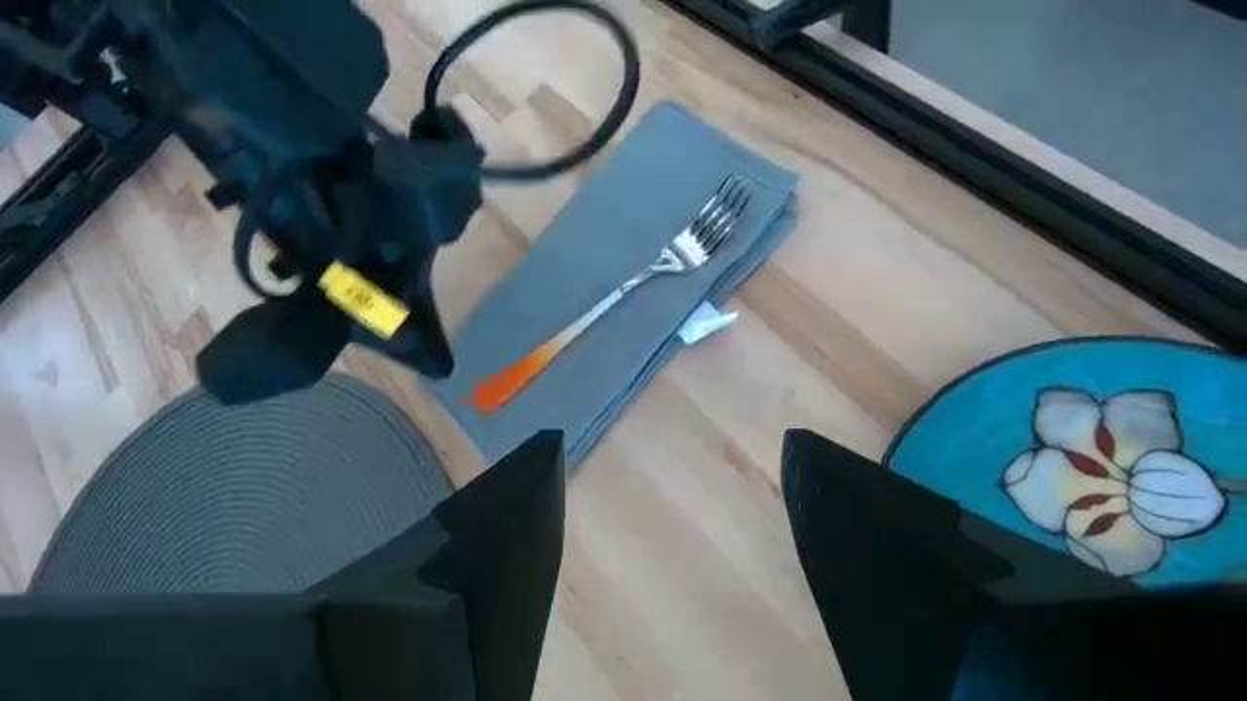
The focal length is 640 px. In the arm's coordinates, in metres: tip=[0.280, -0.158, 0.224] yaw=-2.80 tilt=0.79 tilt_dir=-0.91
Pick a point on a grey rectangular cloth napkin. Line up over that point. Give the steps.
Grey rectangular cloth napkin: pixel (628, 293)
Spot straight below the gripper: (778, 556)
Offset right in the picture ≈ -0.073 m
Offset up in the picture ≈ 0.150 m
Picture right, in the arm's axes = (cos(yaw), sin(yaw)) = (cos(-2.80), sin(-2.80)) = (-0.942, -0.335)
Picture up, in the arm's axes = (-sin(yaw), cos(yaw)) = (0.335, -0.942)
Move = offset right × picture right + offset up × picture up = -0.073 × (-0.942, -0.335) + 0.150 × (0.335, -0.942) = (0.119, -0.117) m
New position = tip + move = (0.280, -0.158) + (0.119, -0.117) = (0.399, -0.275) m
Distance to move = √(0.119² + (-0.117)²) = 0.167 m
Lined up before the move (within 0.02 m)? 0.167 ≥ 0.02, so no
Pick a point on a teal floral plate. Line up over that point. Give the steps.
Teal floral plate: pixel (1092, 452)
Spot straight below the gripper: (778, 556)
Offset right in the picture ≈ 0.140 m
Offset up in the picture ≈ 0.041 m
Picture right, in the arm's axes = (cos(yaw), sin(yaw)) = (cos(-2.80), sin(-2.80)) = (-0.942, -0.335)
Picture up, in the arm's axes = (-sin(yaw), cos(yaw)) = (0.335, -0.942)
Move = offset right × picture right + offset up × picture up = 0.140 × (-0.942, -0.335) + 0.041 × (0.335, -0.942) = (-0.118, -0.086) m
New position = tip + move = (0.280, -0.158) + (-0.118, -0.086) = (0.162, -0.244) m
Distance to move = √((-0.118)² + (-0.086)²) = 0.146 m
Lined up before the move (within 0.02 m)? 0.146 ≥ 0.02, so no
